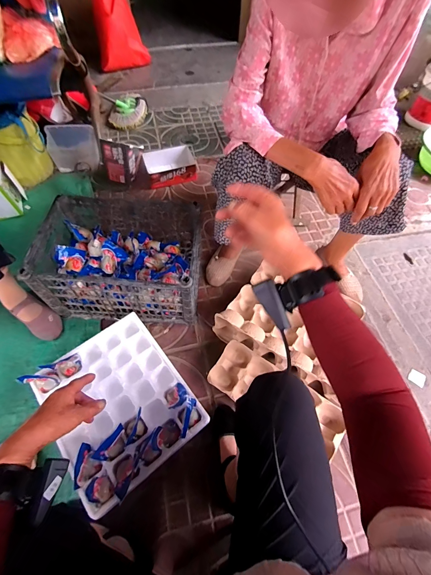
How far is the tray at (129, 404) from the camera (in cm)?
69.3
